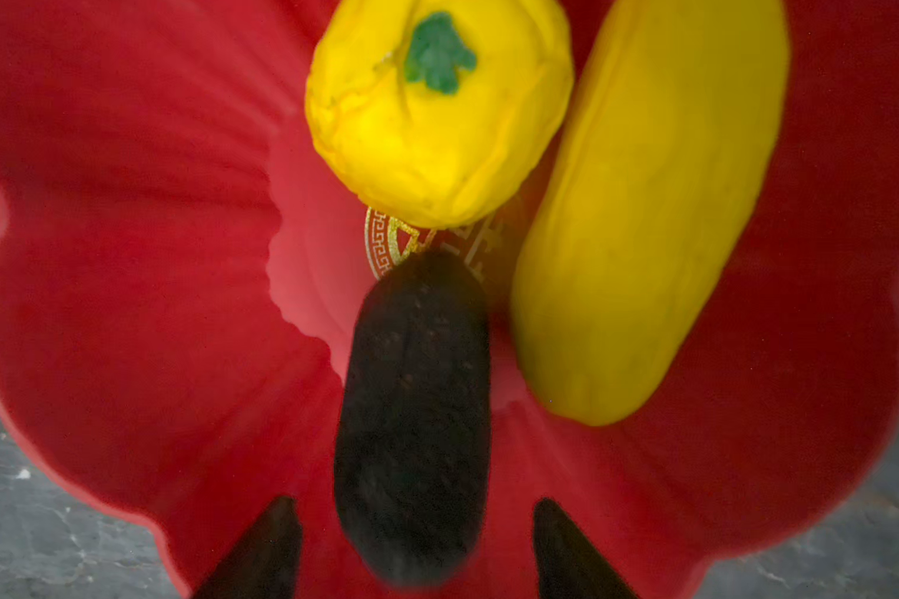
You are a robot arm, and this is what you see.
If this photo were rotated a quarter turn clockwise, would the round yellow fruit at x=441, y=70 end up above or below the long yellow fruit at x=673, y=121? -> Above.
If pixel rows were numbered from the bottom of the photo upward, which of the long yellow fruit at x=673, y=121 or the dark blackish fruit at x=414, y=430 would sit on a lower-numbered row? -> The dark blackish fruit.
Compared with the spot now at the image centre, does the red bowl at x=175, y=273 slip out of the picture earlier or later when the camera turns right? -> Earlier.
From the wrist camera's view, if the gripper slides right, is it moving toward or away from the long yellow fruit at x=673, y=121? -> Toward.
